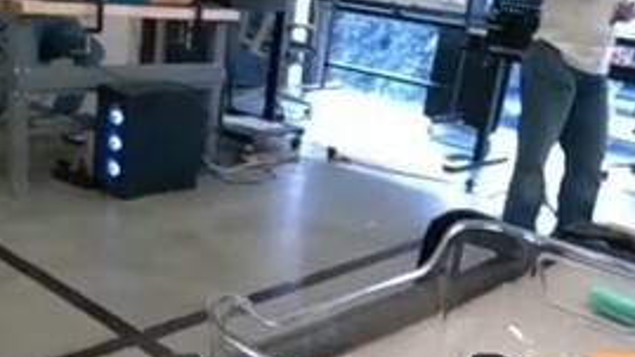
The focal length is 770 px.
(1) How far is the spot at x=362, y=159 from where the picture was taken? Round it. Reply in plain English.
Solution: The spot at x=362, y=159 sits 3.8 metres from the camera.
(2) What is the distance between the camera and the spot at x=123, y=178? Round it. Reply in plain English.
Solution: The distance between the camera and the spot at x=123, y=178 comes out to 3.0 metres.
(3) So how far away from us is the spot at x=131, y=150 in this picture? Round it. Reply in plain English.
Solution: The range from the camera to the spot at x=131, y=150 is 3.0 metres.
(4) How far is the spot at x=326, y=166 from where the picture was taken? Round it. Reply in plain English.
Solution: The spot at x=326, y=166 appears at a camera distance of 3.7 metres.
